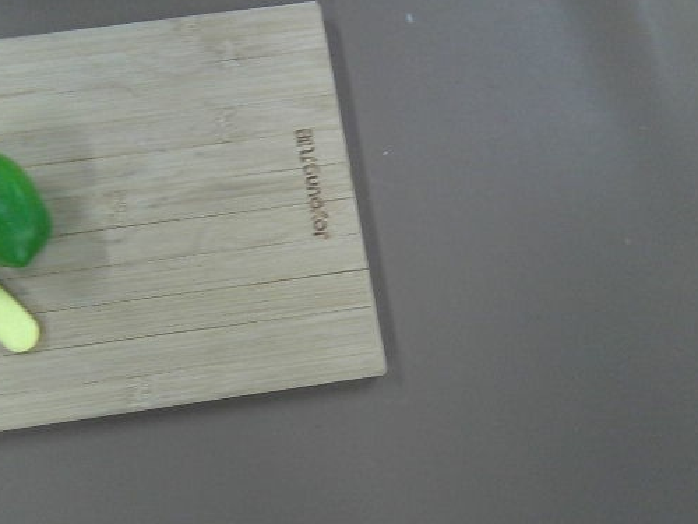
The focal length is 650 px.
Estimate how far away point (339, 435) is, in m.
0.39
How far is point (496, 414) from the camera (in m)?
0.39
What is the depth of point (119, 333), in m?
0.38
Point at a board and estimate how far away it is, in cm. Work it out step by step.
Position in the image: (201, 274)
Edges: (64, 32), (117, 413)
Apparent size = sqrt((117 - 64)**2 + (413 - 32)**2) = 385 px
Actual size ~ 23.6 cm
Depth = focal length * actual size / apparent size = 650 * 23.6 / 385 = 39.8 cm
